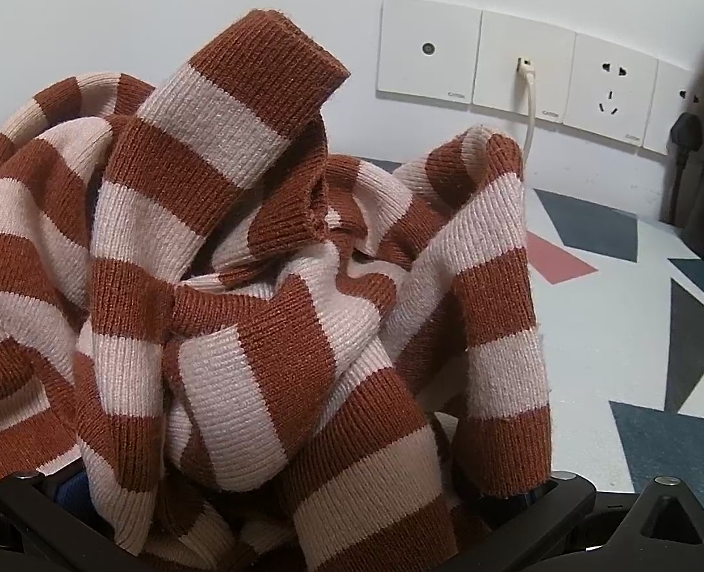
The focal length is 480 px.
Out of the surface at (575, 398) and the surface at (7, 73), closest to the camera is the surface at (575, 398).
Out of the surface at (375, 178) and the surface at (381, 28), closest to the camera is the surface at (375, 178).
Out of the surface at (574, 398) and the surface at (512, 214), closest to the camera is the surface at (512, 214).
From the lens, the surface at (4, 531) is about six centimetres away.
